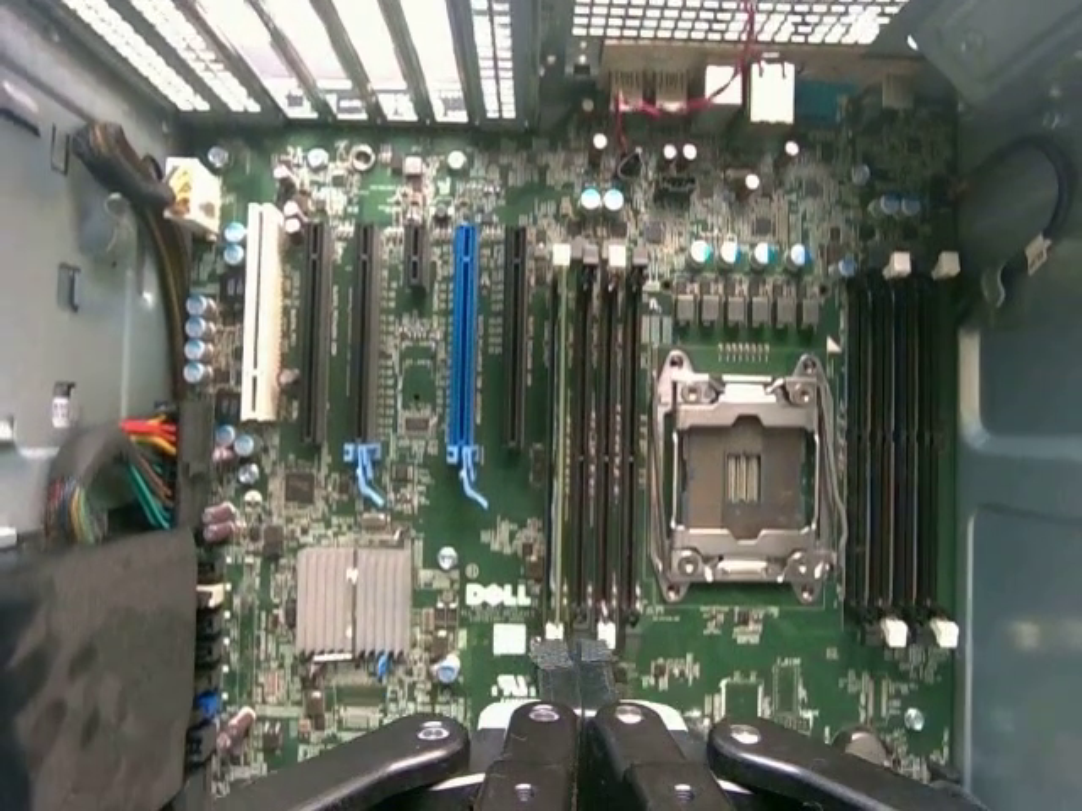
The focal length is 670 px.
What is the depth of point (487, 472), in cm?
27.6
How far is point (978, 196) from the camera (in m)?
0.268
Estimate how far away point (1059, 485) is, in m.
0.227
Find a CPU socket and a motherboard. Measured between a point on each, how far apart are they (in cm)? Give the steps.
CPU socket: at (737, 472), depth ~ 27.7 cm
Motherboard: at (602, 384), depth ~ 27.6 cm
Difference across the image ~ 6.7 cm
Depth difference = 27.7 - 27.6 = 0.1 cm
Distance = sqrt(difference across the image**2 + depth difference**2) = sqrt(6.7**2 + 0.1**2) = 6.7 cm
